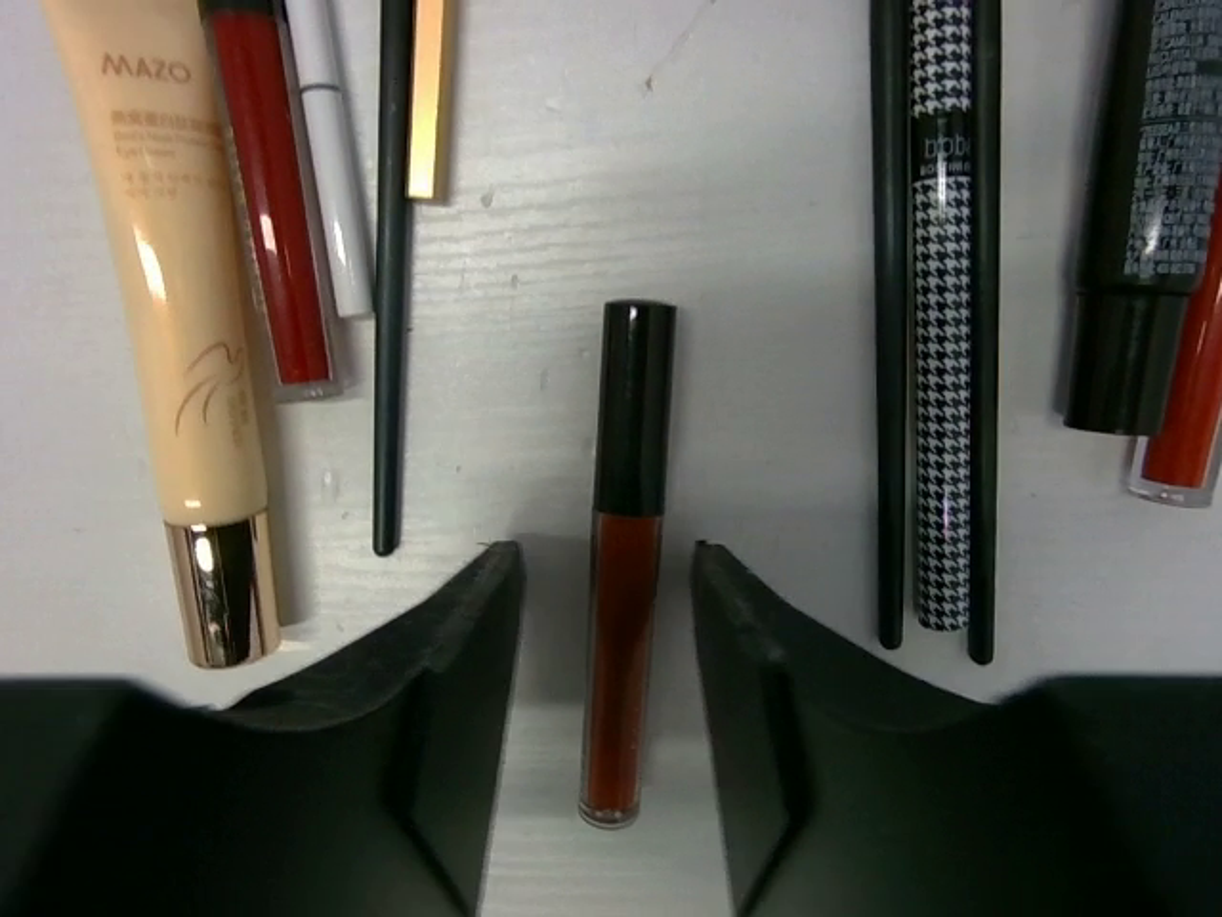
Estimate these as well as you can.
Ranked by vertical place in the image, with rank 1 nearest the top edge, which of the tan tube at (134, 56) or the dark red gloss tube at (638, 329) has the lower-numbered rank?
Options: the dark red gloss tube | the tan tube
Answer: the tan tube
Which appears later when sweeping across the photo from left to right, the dark red gloss tube at (638, 329) or the tan tube at (134, 56)?
Options: the dark red gloss tube | the tan tube
Answer: the dark red gloss tube
If the dark red gloss tube at (638, 329) should be pushed toward the tan tube at (134, 56), do the fingers go on its right or left side in the camera image?
Options: left | right
Answer: right
